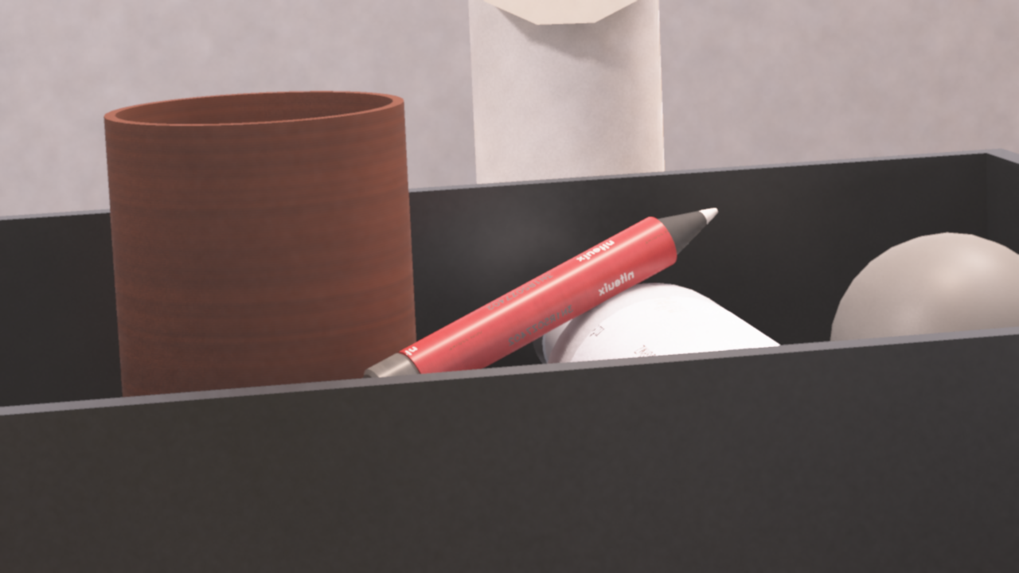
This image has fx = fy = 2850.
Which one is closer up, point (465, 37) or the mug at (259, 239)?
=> The mug at (259, 239)
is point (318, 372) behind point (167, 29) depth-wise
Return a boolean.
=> False
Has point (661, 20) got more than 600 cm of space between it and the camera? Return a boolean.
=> False
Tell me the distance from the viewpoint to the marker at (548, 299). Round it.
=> Roughly 76 cm
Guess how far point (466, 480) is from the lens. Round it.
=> Roughly 60 cm
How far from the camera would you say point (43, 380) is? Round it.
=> Roughly 88 cm
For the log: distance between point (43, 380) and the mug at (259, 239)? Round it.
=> Roughly 16 cm
